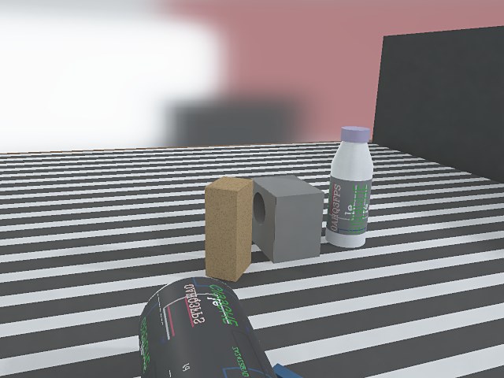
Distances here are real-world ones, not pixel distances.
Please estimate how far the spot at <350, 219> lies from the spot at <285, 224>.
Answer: 83 mm.
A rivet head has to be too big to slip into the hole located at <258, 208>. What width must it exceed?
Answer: 35 mm.
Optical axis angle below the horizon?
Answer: 17 deg.
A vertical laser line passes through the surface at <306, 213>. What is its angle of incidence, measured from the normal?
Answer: 90 deg.
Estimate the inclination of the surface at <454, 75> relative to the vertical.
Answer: 0 deg.
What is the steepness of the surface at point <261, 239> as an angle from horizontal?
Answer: 90 deg.
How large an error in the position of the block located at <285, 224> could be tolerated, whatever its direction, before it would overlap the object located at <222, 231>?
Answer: 22 mm.
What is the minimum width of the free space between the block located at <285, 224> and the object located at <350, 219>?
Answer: 28 mm.
